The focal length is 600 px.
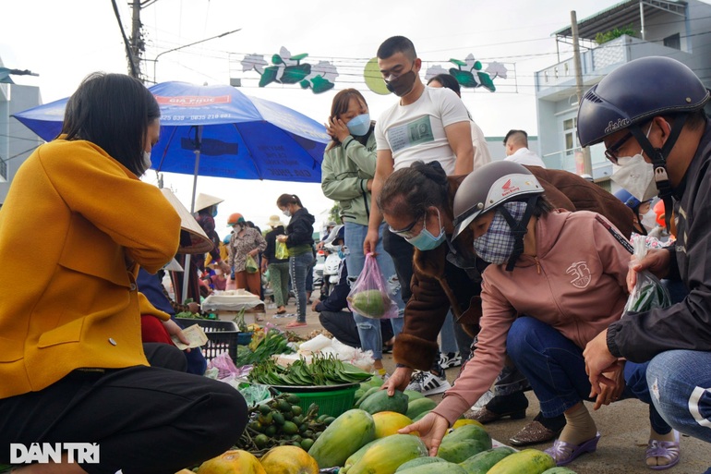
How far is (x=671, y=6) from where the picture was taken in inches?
992

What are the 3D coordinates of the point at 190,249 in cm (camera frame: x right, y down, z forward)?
(-166, 12, 610)

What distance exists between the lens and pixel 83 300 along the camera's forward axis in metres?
2.04

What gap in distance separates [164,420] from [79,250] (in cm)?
64

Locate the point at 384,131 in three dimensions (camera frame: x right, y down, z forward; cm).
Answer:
(22, -80, 462)

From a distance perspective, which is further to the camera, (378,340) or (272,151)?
(272,151)

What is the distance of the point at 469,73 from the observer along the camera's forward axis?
16.1 metres

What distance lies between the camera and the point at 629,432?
3.25 metres

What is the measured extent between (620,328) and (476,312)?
1.36m

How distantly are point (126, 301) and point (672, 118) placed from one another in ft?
6.70

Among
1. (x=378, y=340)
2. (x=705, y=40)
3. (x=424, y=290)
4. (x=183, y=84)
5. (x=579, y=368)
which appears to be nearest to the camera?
(x=579, y=368)

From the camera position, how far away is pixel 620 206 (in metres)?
3.59

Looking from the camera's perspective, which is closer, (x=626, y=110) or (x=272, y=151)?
(x=626, y=110)

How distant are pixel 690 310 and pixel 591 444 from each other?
133cm

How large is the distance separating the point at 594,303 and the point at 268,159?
7.27 metres

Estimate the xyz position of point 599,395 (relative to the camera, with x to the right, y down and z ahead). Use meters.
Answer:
(0.93, 0.60, 2.29)

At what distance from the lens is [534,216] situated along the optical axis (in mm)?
2834

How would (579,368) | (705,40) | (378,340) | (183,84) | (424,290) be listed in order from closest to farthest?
1. (579,368)
2. (424,290)
3. (378,340)
4. (183,84)
5. (705,40)

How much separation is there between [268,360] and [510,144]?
3.66 m

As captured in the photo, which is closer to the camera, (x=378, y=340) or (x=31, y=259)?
(x=31, y=259)

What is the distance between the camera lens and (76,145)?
2.07 m

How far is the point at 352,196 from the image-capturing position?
17.4ft

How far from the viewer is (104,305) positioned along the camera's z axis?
6.92 ft
